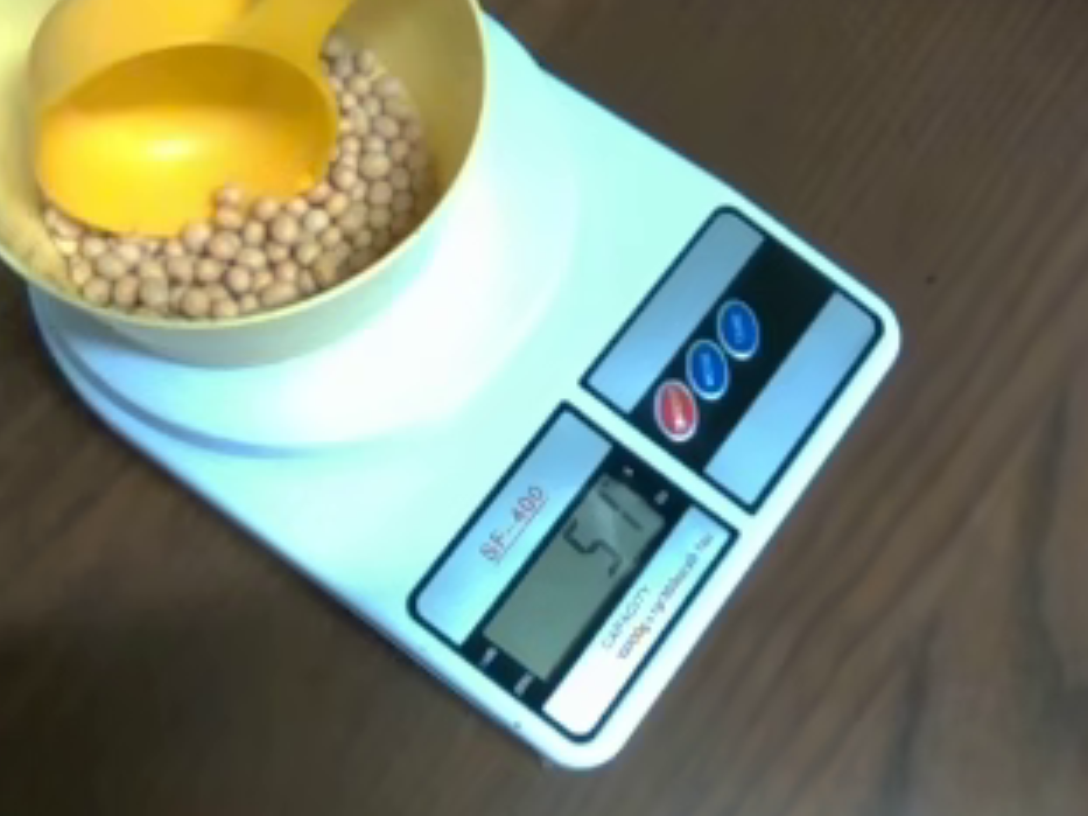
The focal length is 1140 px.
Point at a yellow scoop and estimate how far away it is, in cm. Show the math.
Position in the image: (180, 92)
Endpoints: (35, 114), (319, 73)
Span in the image = sqrt((319 - 35)^2 + (114 - 73)^2) = 287 px
Real span ≈ 5.9 cm
Depth = focal length * real span / span in the image = 1140 * 5.9 / 287 = 23.4 cm
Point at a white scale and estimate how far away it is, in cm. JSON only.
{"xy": [530, 485], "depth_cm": 28.1}
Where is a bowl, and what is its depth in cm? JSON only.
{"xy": [414, 19], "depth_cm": 26.3}
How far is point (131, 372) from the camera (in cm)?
27.1
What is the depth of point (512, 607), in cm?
27.3
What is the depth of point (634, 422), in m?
0.29
